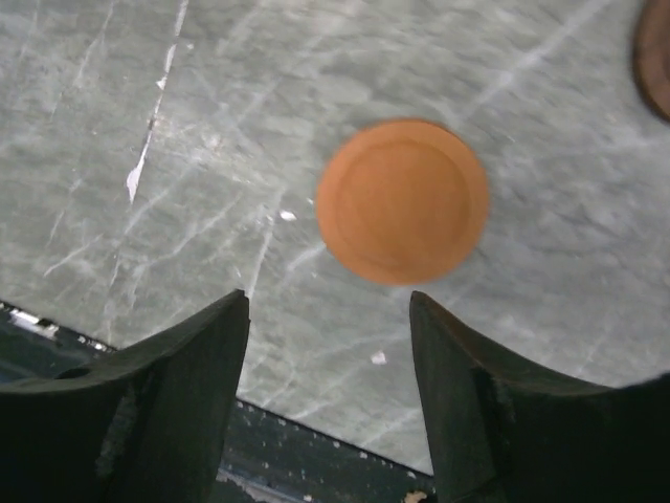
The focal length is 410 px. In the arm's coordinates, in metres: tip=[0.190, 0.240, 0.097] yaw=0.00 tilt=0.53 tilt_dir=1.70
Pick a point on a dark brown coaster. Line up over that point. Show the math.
Dark brown coaster: pixel (652, 34)
Where the gripper would land: (346, 233)
Offset right in the image ≈ 0.136 m
Offset up in the image ≈ 0.096 m
Image right, in the arm's axes = (cos(yaw), sin(yaw)) = (cos(0.00), sin(0.00)) = (1.000, 0.000)
Image up, in the arm's axes = (-sin(yaw), cos(yaw)) = (0.000, 1.000)
Move = offset right × image right + offset up × image up = 0.136 × (1.000, 0.000) + 0.096 × (0.000, 1.000) = (0.136, 0.096) m
New position = tip + move = (0.190, 0.240) + (0.136, 0.096) = (0.326, 0.336) m
Distance to move = √(0.136² + 0.096²) = 0.166 m
Lined up before the move (within 0.02 m)? 0.166 ≥ 0.02, so no
